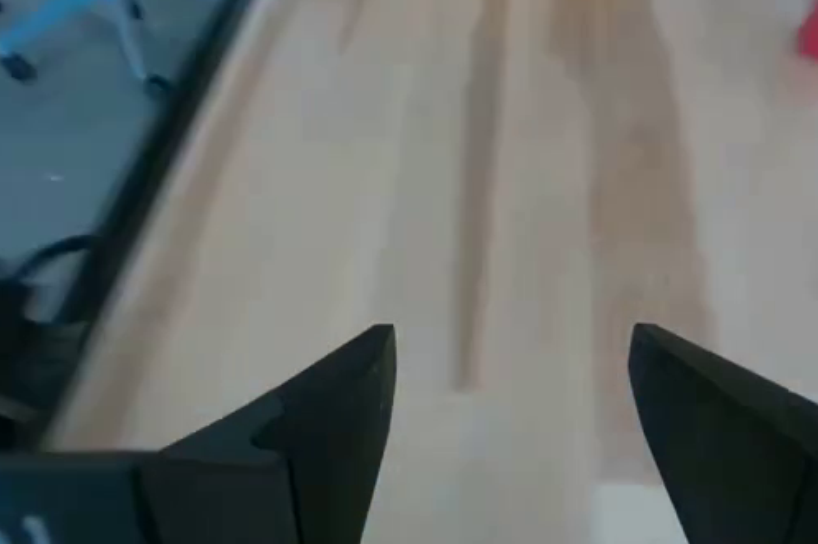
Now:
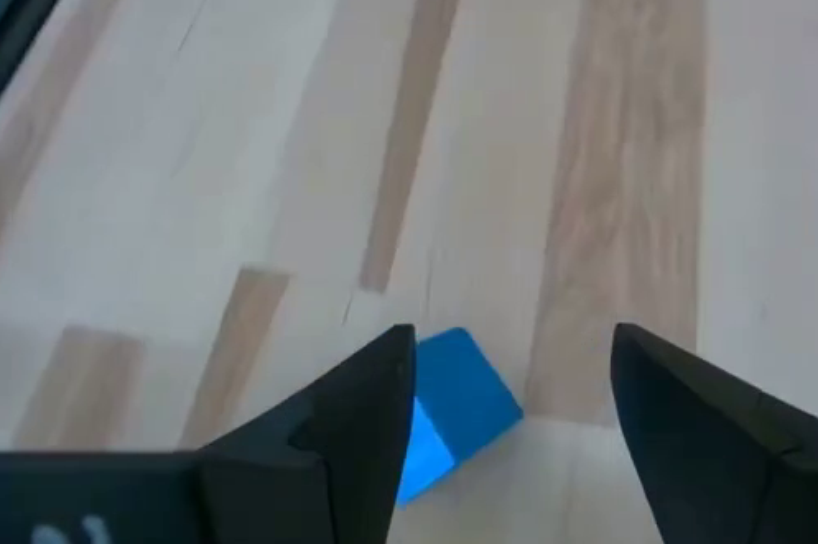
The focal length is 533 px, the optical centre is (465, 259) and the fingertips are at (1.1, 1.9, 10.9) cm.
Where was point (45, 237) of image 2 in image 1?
[190, 363]
